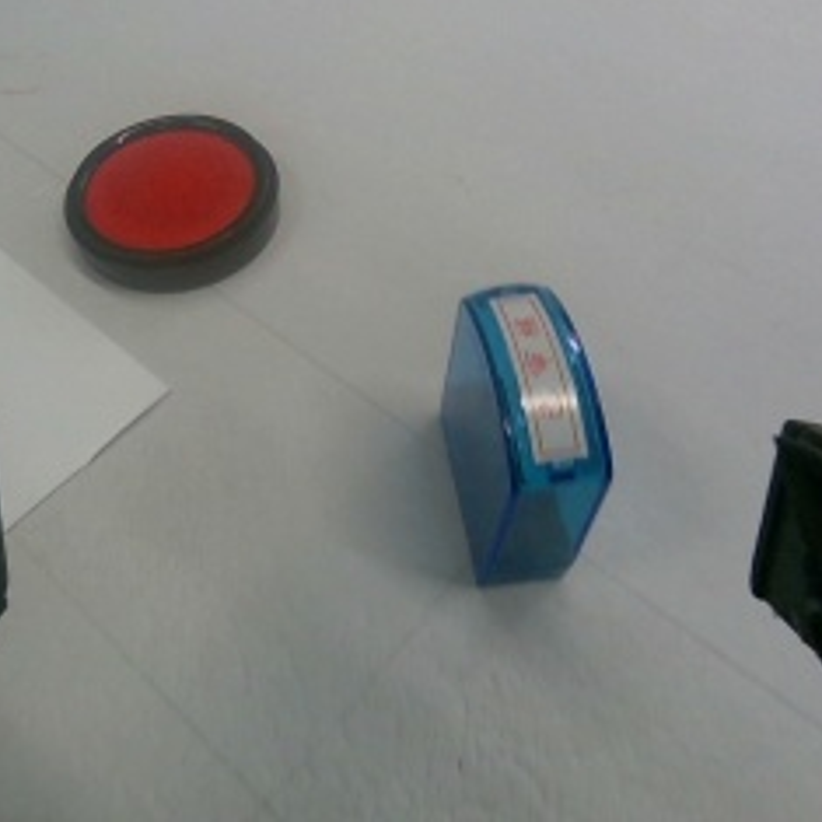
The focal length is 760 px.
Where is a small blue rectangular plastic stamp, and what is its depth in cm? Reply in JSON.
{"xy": [522, 407], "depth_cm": 14.2}
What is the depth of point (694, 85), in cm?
27.4
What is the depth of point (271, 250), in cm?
24.3
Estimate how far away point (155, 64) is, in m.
0.299
